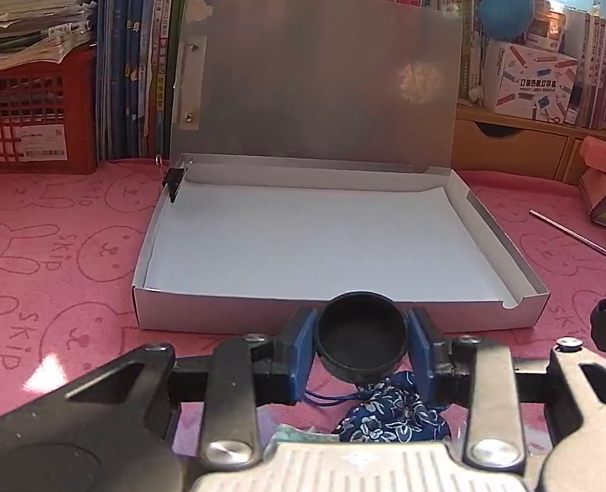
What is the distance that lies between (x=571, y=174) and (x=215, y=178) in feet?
1.623

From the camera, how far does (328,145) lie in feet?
1.599

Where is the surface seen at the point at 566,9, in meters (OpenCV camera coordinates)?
(0.345, -0.316, 0.468)

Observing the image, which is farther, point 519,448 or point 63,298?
point 63,298

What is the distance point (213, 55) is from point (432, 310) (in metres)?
0.343

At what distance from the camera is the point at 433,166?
49.8 centimetres

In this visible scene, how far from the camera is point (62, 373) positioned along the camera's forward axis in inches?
9.78

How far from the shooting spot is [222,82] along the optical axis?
0.457 metres

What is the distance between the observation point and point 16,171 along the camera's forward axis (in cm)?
45.9

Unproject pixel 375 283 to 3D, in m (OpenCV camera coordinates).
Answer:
(0.058, 0.031, 0.360)

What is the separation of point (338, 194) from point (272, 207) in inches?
3.14

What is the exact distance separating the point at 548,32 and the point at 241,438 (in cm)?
61.2

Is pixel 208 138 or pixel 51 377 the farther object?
pixel 208 138

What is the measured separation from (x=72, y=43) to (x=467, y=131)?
1.538ft

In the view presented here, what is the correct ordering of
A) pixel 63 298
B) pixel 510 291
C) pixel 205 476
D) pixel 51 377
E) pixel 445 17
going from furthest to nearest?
pixel 445 17 > pixel 510 291 > pixel 63 298 > pixel 51 377 > pixel 205 476

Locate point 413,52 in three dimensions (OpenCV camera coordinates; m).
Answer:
(0.120, -0.217, 0.464)

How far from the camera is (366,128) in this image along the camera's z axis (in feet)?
1.591

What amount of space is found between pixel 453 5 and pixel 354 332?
0.520m

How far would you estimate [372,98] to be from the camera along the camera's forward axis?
18.75 inches

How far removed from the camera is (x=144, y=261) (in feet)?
1.006

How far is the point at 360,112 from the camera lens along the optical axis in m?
0.480

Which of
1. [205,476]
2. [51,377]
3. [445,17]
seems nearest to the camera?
[205,476]
